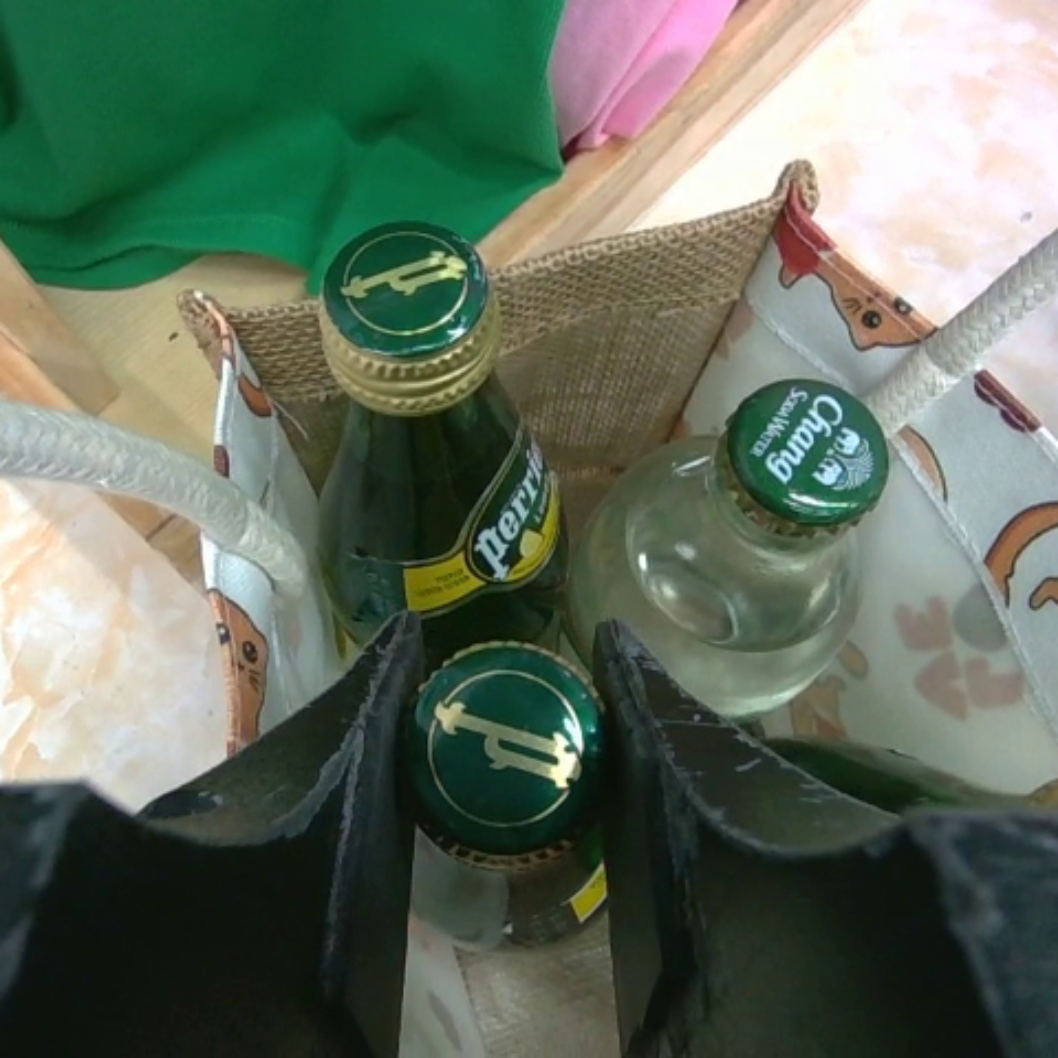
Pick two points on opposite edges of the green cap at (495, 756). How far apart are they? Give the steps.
Actual size ≈ 2.0 cm
Endpoints: (406, 756), (602, 756)
Size in the image = 602 − 406 = 196 px
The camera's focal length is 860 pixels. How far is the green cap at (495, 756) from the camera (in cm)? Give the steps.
Distance from the camera = focal length × actual size / size in the image = 860 × 2.0 / 196 = 8.8 cm
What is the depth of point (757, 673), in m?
0.179
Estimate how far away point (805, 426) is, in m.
0.141
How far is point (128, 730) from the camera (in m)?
0.286
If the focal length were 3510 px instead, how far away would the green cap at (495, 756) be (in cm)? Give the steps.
Distance from the camera = focal length × actual size / size in the image = 3510 × 2.0 / 196 = 35.8 cm
